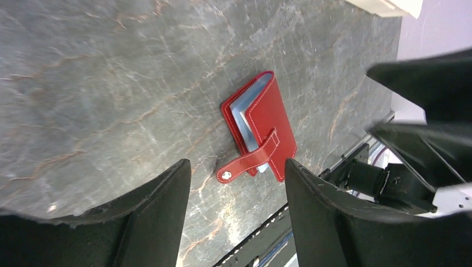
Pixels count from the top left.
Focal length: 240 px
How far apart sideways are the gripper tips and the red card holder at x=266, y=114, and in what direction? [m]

0.030 metres to the right

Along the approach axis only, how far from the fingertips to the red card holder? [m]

0.094 metres

